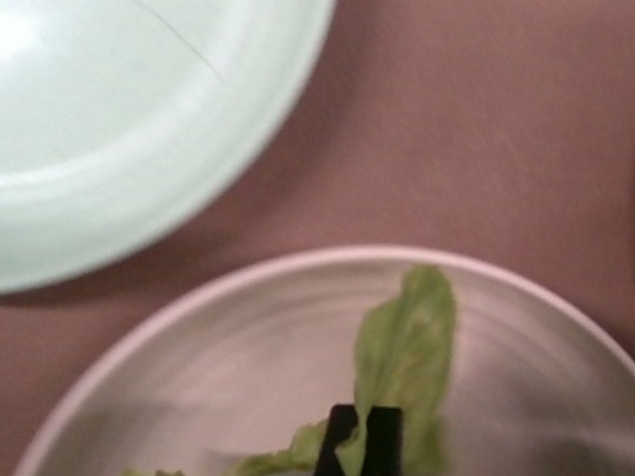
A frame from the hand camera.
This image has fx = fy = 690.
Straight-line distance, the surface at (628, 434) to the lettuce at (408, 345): 3.7 inches.
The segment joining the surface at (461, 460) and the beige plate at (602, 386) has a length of 1.9 inches.
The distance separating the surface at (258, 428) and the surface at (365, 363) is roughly 2.2 inches.
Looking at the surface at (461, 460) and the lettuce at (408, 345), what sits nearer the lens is the lettuce at (408, 345).
